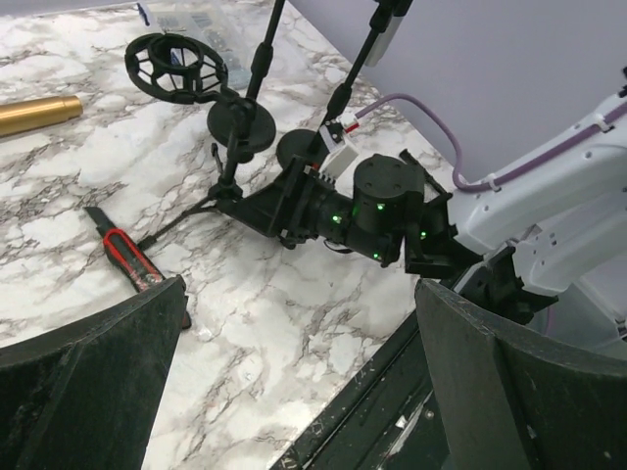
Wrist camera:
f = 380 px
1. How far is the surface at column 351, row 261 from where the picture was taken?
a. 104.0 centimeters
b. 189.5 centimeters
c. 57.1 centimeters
c
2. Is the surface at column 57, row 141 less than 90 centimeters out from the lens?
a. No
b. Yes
b
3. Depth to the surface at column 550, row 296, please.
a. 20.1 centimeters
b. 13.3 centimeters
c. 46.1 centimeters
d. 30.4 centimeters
c
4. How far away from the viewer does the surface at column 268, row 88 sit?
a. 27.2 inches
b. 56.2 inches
a
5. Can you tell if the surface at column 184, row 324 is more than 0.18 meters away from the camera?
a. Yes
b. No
a
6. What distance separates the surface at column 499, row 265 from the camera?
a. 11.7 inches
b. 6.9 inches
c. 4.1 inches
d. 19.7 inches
d
